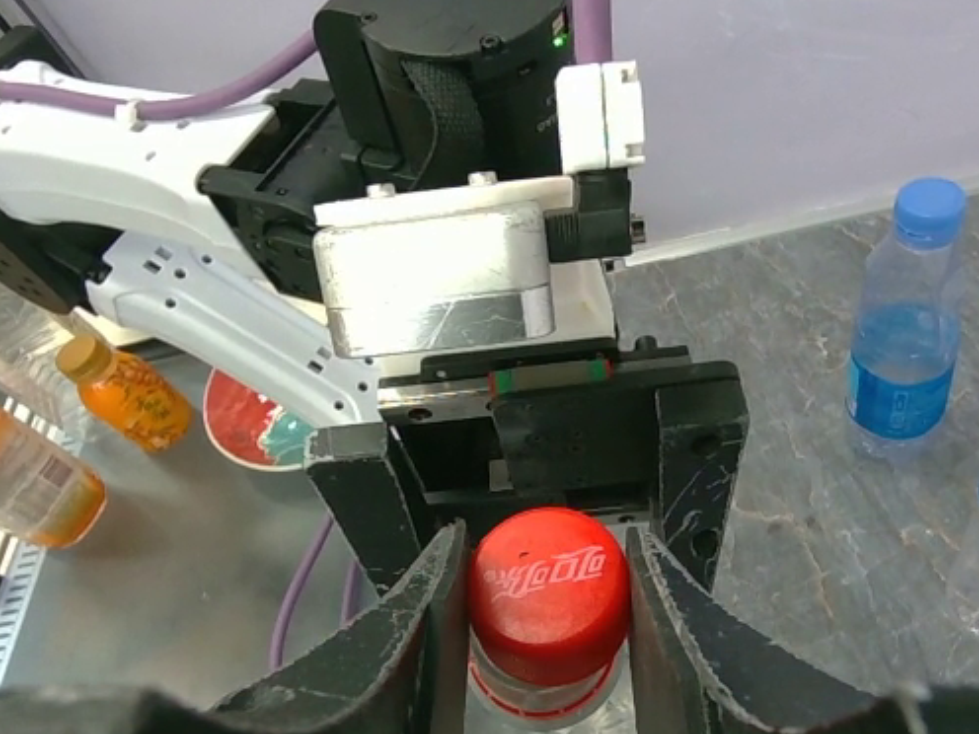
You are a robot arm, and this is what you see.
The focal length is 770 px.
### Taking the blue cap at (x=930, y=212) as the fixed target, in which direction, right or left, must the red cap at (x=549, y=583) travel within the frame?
Right

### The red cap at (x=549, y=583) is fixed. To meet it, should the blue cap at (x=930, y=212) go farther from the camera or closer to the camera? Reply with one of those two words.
Closer

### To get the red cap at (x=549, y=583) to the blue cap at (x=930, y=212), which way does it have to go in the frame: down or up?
Up

